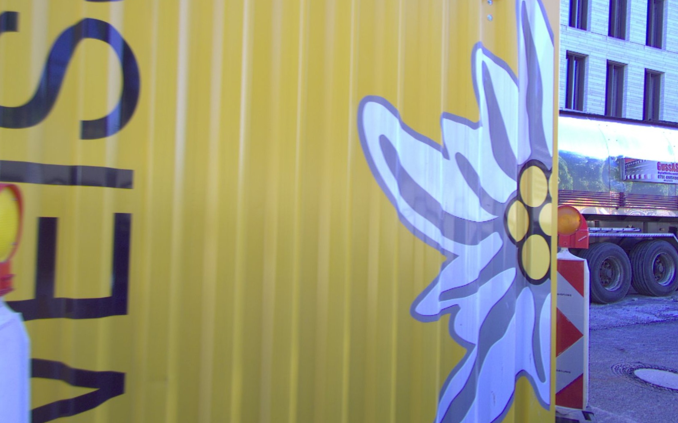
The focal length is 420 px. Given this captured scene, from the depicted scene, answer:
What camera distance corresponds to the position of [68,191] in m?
1.25

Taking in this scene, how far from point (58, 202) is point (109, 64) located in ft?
1.41

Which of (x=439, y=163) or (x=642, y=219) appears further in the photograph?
(x=642, y=219)

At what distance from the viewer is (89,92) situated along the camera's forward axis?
1.25m

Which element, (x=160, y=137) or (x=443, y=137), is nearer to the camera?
(x=160, y=137)

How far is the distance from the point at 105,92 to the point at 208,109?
0.31 m

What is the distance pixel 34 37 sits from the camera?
128 cm

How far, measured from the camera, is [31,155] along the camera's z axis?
4.14ft

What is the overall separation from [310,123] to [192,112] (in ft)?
1.48

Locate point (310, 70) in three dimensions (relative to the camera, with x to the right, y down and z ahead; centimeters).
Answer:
(-10, -51, 159)

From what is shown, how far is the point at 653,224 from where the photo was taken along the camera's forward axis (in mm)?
8734

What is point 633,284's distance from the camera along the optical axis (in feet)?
26.4

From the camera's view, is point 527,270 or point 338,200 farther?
point 527,270

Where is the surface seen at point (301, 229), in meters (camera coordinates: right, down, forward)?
(-0.14, 0.06, 1.56)

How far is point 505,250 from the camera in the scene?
207 centimetres

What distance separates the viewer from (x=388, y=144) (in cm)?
169

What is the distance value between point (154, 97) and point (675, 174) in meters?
10.1

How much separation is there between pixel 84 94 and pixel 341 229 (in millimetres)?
916

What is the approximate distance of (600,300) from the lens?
24.7 feet

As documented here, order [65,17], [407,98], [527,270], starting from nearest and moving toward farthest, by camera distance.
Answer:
[65,17] → [407,98] → [527,270]

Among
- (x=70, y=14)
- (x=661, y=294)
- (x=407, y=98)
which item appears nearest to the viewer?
(x=70, y=14)

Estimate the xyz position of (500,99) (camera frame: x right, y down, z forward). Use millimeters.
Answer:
(789, -525, 2067)

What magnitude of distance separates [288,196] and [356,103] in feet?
1.46
